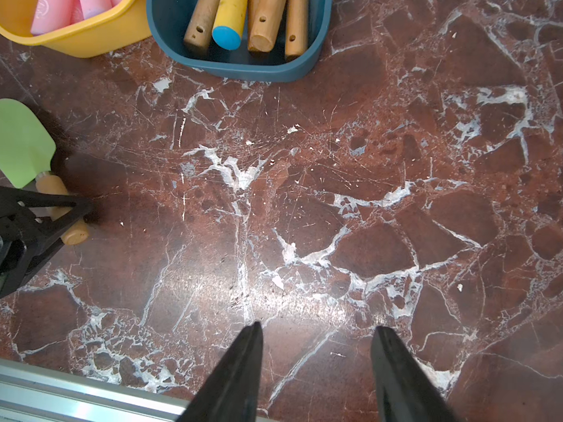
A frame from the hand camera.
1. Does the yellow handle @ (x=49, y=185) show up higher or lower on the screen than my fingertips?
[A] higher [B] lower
[A]
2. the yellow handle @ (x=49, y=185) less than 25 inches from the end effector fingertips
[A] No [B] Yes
[B]
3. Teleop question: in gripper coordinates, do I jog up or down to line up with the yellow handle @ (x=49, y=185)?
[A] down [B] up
[A]
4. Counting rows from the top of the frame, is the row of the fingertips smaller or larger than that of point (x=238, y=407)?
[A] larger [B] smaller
[B]
